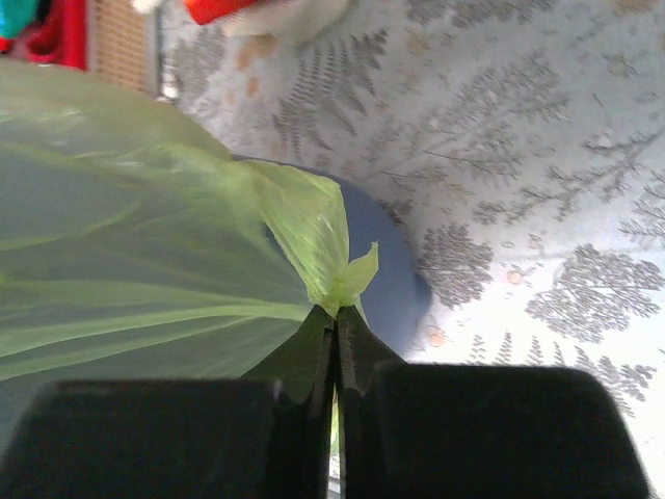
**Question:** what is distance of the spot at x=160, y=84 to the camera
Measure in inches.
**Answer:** approximately 22.7 inches

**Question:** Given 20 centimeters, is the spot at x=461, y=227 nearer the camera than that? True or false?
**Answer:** false

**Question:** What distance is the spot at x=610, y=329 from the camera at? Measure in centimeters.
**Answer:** approximately 23.6 centimeters

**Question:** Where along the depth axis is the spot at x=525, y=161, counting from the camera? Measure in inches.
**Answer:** approximately 10.4 inches

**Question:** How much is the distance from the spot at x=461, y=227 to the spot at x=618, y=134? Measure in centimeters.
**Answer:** approximately 10.9 centimeters

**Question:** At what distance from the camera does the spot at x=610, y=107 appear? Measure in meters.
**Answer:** approximately 0.230 meters

